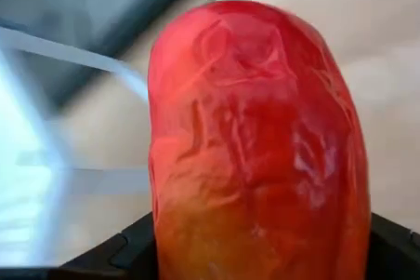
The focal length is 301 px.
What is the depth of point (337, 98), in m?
0.071
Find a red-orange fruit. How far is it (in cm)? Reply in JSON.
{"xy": [258, 163], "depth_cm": 6.5}
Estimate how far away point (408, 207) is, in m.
0.163
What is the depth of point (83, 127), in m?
0.416
